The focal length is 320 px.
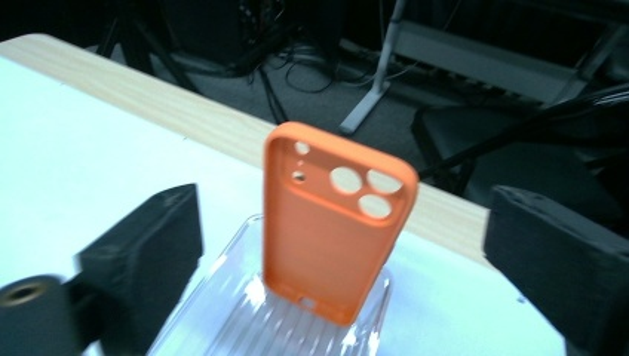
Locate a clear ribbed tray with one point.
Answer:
(223,312)

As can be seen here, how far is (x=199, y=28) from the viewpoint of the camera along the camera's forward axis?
1456 mm

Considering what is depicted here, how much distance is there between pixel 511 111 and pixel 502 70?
1.820ft

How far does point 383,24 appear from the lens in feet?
5.157

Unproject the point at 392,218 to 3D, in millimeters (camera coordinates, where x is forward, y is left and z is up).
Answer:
(160, -39, -21)

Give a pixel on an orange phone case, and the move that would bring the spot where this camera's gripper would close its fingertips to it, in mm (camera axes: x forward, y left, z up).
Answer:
(334,223), offset (65, -3, -19)

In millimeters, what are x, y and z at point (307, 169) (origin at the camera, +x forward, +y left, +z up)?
(167, 3, 4)

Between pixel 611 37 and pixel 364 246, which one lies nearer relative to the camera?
pixel 364 246

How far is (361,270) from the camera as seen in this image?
19.3 cm

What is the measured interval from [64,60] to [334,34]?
131.6 cm

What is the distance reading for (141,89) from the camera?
0.458 metres

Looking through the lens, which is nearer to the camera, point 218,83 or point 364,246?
point 364,246

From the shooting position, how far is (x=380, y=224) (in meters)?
0.165

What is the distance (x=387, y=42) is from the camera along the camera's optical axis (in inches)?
57.07

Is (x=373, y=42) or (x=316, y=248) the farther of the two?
(x=373, y=42)

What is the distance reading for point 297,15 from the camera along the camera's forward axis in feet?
6.057

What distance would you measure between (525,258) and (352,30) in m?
1.943

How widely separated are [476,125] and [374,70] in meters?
1.142

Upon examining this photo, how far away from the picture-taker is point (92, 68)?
0.478 meters
